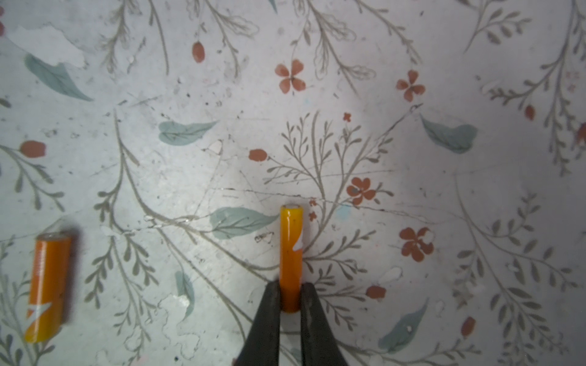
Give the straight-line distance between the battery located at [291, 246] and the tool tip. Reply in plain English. The gap between the jaw tips and the battery located at [291, 246] is about 2.3 centimetres.
